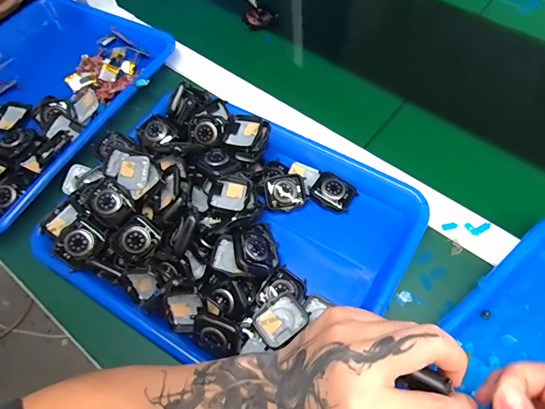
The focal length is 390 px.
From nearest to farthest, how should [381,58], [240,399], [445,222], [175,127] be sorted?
[240,399] < [445,222] < [175,127] < [381,58]

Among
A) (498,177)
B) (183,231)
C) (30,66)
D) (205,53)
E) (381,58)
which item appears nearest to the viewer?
(183,231)

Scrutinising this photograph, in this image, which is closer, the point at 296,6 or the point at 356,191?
the point at 356,191

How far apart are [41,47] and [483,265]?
25.68 inches

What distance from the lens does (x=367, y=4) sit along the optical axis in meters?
1.072

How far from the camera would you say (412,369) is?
0.196m

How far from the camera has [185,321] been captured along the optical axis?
1.170 feet

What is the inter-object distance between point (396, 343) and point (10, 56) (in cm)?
63.2

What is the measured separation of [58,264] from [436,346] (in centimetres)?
33.7

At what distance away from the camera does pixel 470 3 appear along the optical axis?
0.565m

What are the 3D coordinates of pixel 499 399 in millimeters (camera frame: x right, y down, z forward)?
(124, 107, 204)

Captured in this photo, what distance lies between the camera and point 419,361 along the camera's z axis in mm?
194

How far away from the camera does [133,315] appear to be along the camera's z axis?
359 mm

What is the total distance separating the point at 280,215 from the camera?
1.332 ft

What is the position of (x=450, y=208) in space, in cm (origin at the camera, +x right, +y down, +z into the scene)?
(19.1, 0.4, 40.4)

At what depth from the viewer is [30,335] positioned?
1.106 m

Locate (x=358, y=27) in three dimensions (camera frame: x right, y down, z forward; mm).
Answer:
(253, -515, 1118)

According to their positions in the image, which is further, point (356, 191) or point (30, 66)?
point (30, 66)

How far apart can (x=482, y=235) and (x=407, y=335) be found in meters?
0.237

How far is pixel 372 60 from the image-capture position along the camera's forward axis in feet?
3.851

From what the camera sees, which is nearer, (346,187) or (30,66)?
(346,187)

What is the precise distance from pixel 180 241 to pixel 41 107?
289 mm

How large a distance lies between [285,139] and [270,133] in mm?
18
